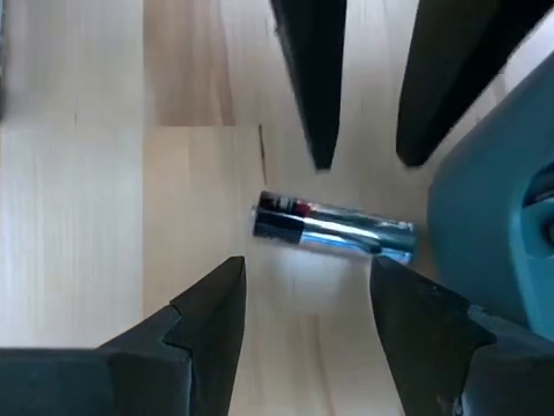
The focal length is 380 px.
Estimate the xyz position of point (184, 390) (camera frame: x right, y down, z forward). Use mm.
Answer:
(-14, 27, 54)

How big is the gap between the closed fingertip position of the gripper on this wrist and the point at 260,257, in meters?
0.02

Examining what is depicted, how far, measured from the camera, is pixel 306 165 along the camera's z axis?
0.13 m

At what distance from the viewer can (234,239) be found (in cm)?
11.9

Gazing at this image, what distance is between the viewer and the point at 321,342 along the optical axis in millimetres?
117

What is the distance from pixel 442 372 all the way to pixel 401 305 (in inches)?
0.69

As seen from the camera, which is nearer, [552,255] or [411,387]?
[411,387]

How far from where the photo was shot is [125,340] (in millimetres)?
60

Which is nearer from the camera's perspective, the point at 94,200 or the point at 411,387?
the point at 411,387

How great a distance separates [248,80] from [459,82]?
2.66 inches

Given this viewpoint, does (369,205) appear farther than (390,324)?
Yes

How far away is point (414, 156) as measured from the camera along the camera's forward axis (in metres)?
0.11

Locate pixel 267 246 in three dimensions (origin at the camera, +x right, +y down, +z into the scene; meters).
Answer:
(-0.003, 0.012, 0.120)

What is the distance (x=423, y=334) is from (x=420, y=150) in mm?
54

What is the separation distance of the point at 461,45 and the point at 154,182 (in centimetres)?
9.4

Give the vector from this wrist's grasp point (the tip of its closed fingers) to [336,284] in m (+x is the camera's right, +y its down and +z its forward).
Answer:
(0.010, 0.005, 0.011)

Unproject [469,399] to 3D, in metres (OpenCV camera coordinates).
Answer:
(0.032, 0.032, 0.061)

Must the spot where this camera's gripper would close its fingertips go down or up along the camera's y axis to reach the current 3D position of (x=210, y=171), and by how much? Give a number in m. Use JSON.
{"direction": "up", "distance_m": 0.031}

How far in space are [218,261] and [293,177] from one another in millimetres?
37

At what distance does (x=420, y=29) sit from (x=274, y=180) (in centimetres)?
6.1

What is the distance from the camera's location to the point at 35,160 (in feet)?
0.38

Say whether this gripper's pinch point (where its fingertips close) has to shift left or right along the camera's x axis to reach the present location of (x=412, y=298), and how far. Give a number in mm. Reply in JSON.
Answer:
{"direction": "right", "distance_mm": 20}

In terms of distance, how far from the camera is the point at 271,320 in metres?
0.12

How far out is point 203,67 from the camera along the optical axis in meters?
0.13

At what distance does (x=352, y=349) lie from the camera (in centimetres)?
11.7
